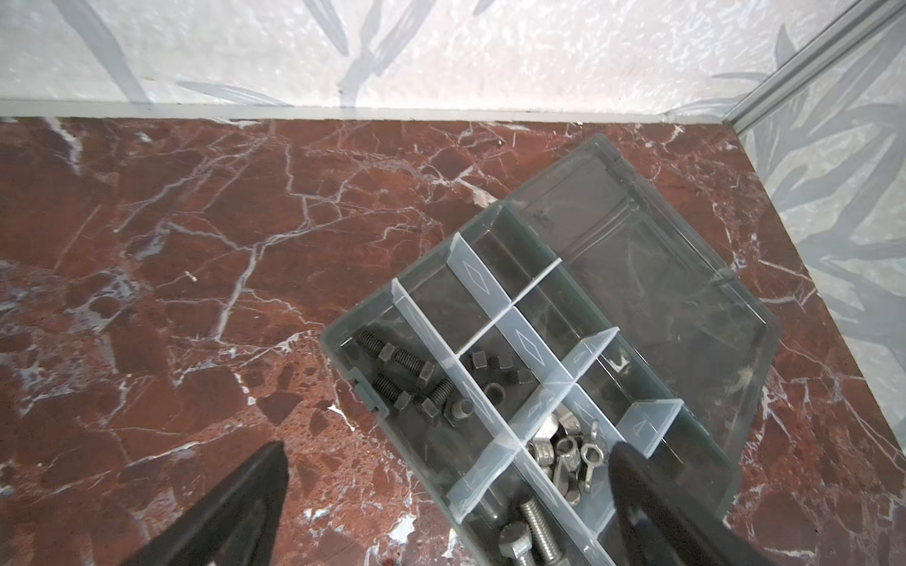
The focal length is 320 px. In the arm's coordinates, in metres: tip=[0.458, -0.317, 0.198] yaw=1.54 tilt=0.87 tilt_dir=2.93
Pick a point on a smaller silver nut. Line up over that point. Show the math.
Smaller silver nut: pixel (514, 533)
Spot straight below the gripper: (405, 441)
Offset right in the image ≈ 0.087 m
Offset up in the image ≈ -0.061 m
Image right, in the arm's axes = (cos(yaw), sin(yaw)) = (cos(1.54), sin(1.54)) = (0.031, 1.000)
Image up, in the arm's axes = (-sin(yaw), cos(yaw)) = (-1.000, 0.031)
Move = offset right × image right + offset up × image up = 0.087 × (0.031, 1.000) + (-0.061) × (-1.000, 0.031) = (0.064, 0.085) m
Target = tip + move = (0.458, -0.317) + (0.064, 0.085) = (0.522, -0.232) m
Distance to move = √(0.064² + 0.085²) = 0.106 m
Lined up to begin with (within 0.02 m)? 0.106 ≥ 0.02, so no
